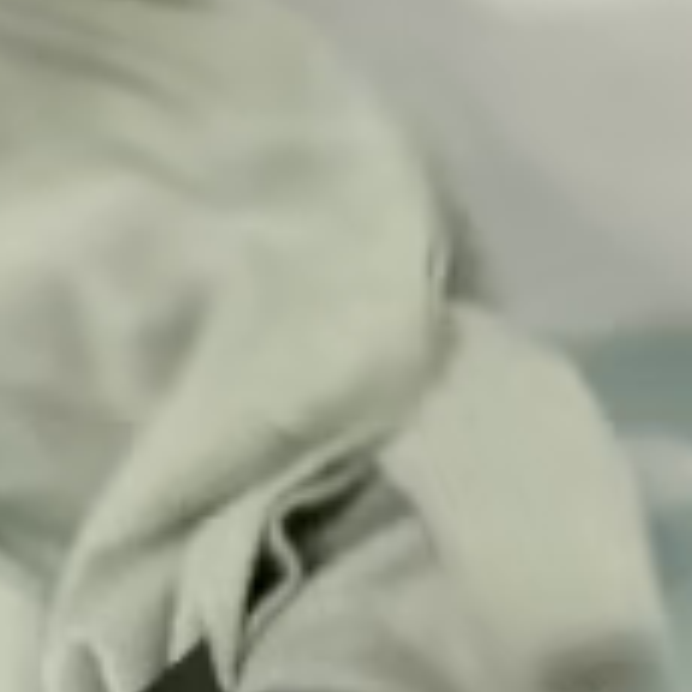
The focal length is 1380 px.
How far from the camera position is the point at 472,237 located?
189 millimetres

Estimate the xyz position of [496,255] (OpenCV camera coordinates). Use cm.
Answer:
(2.0, -1.2, 18.9)

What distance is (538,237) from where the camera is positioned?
7.27 inches

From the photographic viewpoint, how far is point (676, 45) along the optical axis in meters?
0.17

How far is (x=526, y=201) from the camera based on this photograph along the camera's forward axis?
0.602 feet

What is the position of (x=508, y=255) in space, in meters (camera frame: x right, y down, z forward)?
(0.022, -0.012, 0.188)

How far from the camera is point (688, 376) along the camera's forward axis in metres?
0.18

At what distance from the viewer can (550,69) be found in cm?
17.4

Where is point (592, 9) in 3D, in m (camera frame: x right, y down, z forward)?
(0.029, -0.040, 0.168)

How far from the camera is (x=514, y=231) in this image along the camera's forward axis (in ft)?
0.61

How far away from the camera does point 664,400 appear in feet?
0.61

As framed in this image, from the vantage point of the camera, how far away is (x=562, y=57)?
0.17 m
